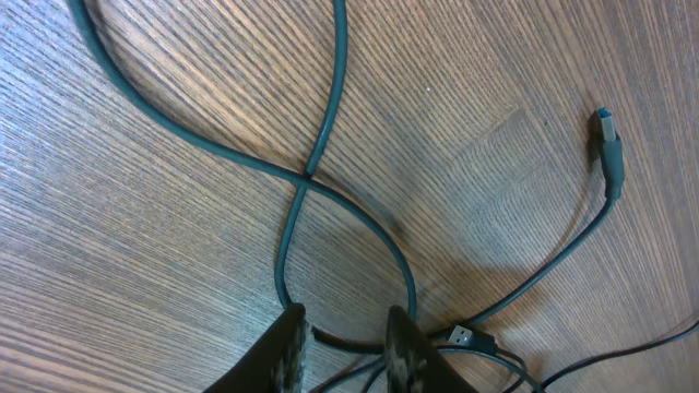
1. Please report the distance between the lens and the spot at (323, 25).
12.2 centimeters
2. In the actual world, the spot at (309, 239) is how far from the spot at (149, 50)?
9.6 centimeters
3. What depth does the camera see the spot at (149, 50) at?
11.2 centimeters
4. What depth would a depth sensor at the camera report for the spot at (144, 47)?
11.1 centimeters
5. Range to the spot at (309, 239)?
16.4 centimeters
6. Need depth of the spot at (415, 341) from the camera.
7.2 centimeters
